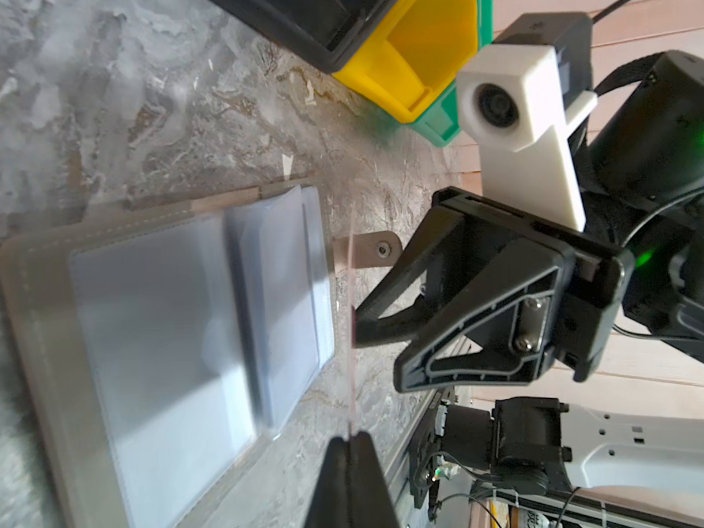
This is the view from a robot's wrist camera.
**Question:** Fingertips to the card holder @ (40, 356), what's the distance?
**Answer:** 0.080 m

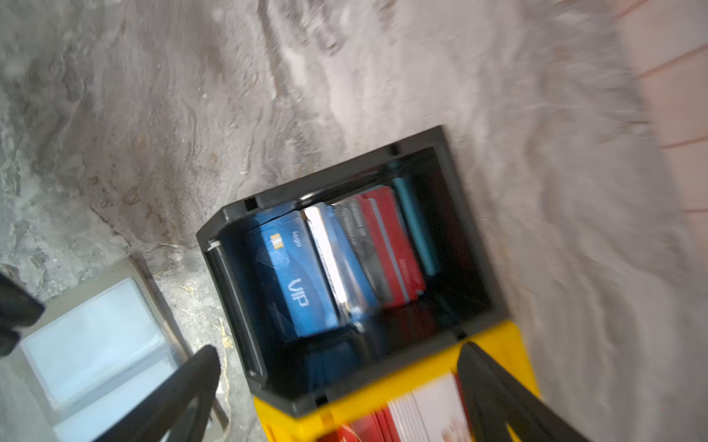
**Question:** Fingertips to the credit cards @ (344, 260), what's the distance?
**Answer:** 0.112 m

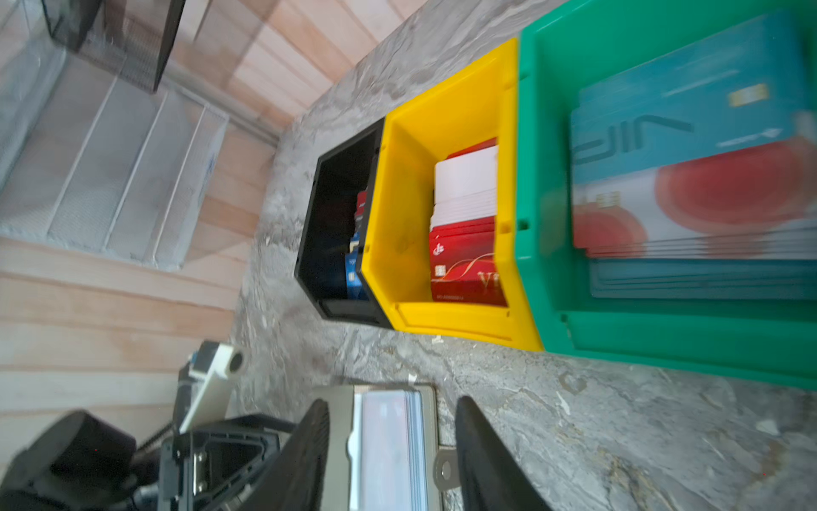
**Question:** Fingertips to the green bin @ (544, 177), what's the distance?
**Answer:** 0.136 m

